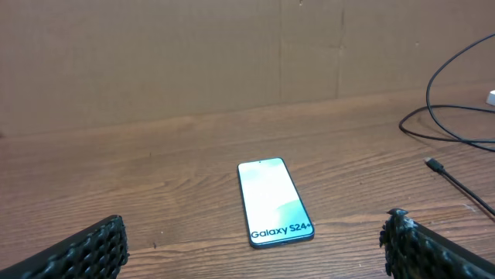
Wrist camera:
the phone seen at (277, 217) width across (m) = 0.073
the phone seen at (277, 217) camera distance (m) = 0.306
